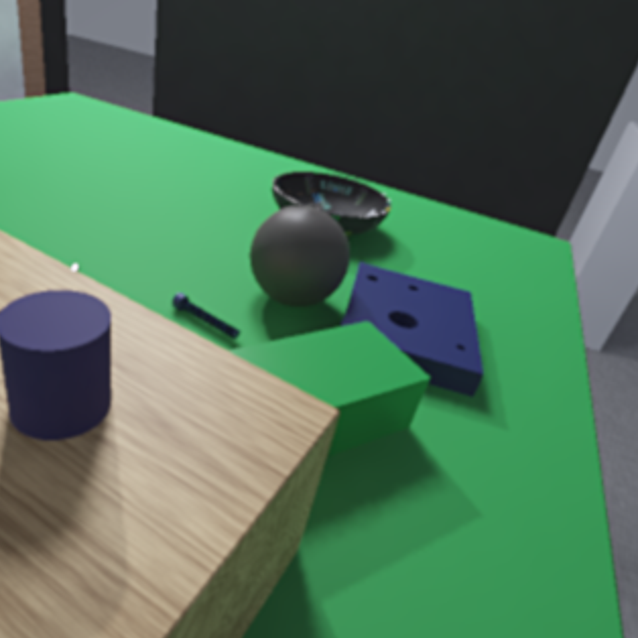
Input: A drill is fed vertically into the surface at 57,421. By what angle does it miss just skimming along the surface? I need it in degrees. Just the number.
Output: 0
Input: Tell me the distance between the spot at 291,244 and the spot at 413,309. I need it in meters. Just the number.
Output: 0.08
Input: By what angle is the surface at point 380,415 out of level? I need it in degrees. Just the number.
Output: 90
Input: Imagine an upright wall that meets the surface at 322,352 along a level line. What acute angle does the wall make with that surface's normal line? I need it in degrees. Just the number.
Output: 0
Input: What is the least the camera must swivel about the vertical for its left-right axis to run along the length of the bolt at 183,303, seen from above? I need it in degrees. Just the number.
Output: 32
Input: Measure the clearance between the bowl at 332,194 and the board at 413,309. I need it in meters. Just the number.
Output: 0.05
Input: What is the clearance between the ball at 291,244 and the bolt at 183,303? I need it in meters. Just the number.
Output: 0.03
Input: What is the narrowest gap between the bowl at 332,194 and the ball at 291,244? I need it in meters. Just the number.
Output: 0.05
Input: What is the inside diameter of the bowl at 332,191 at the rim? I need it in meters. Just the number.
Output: 0.09
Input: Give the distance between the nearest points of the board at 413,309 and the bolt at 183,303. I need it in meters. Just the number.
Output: 0.05
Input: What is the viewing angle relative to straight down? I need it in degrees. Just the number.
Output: 58
